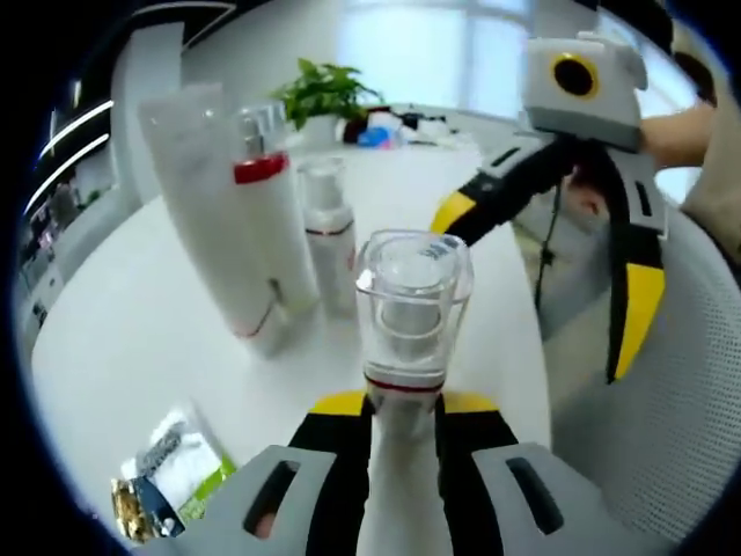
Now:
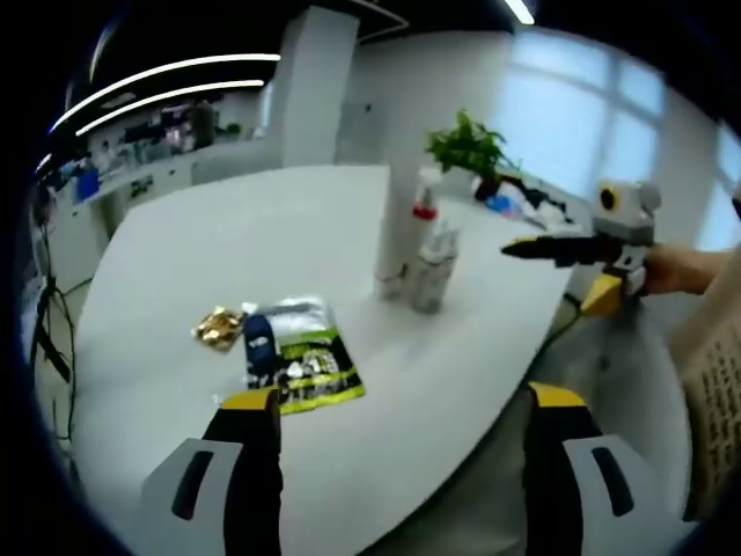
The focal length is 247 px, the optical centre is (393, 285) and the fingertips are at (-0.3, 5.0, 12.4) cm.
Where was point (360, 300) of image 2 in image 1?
[243, 376]
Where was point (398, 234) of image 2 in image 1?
[224, 242]
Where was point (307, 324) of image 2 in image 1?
[193, 468]
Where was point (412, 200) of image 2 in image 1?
[226, 160]
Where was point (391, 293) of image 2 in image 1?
[281, 334]
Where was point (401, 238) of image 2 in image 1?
[233, 245]
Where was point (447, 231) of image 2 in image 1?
[317, 177]
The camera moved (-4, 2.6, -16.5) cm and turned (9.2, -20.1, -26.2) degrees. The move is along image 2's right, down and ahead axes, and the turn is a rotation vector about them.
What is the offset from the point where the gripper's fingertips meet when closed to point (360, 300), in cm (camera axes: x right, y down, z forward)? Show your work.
Match in image 1: (243, 376)
Lens distortion: too large to triangulate
Depth by eye ≈ 34.1 cm
Right of the camera = (x - centre x) * depth / focal length = (360 - 393) * 34.1 / 247 = -4.6 cm
Down from the camera = (y - centre y) * depth / focal length = (300 - 285) * 34.1 / 247 = 2.1 cm
Offset = (right, down, depth) - fingertips = (-4.6, 2.1, 34.1) - (-0.3, 5.0, 12.4) = (-4.3, -2.9, 21.7) cm
Is that point where the fingertips would close? no
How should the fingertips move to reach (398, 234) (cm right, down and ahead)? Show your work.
Match in image 1: (224, 242)
Lens distortion: too large to triangulate
Depth by eye ≈ 29.4 cm
Right of the camera = (x - centre x) * depth / focal length = (398 - 393) * 29.4 / 247 = 0.6 cm
Down from the camera = (y - centre y) * depth / focal length = (234 - 285) * 29.4 / 247 = -6.1 cm
Offset = (right, down, depth) - fingertips = (0.6, -6.1, 29.4) - (-0.3, 5.0, 12.4) = (0.9, -11.1, 17.0) cm
Is that point where the fingertips would close? no
